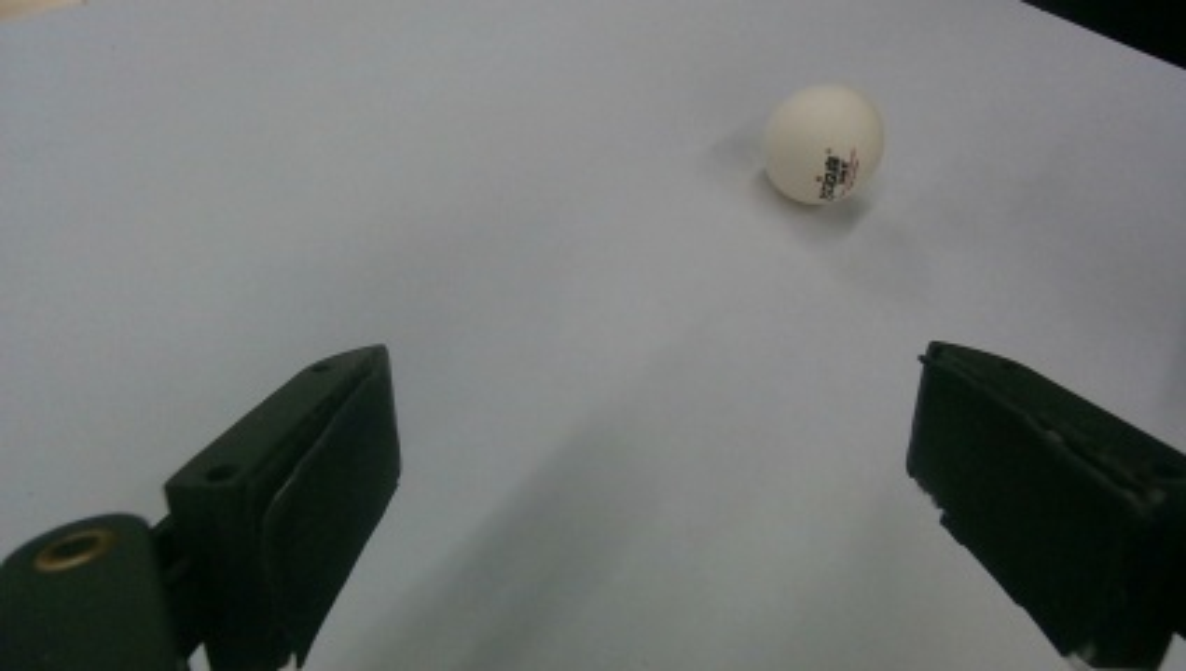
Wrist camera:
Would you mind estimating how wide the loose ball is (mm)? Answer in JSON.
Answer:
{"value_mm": 38}
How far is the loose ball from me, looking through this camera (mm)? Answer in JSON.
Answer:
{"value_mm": 193}
